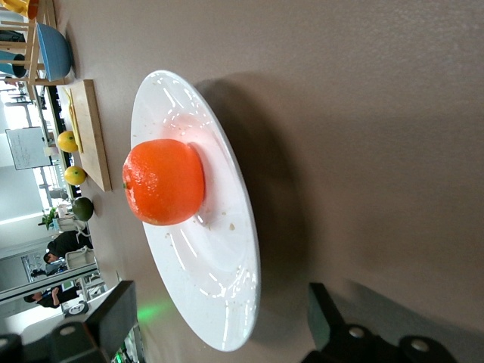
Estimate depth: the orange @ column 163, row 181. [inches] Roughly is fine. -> 9 in
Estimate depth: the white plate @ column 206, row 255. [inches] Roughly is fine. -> 11 in
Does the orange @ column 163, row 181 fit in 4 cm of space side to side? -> no
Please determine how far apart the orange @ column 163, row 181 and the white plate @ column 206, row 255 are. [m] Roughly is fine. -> 0.09 m
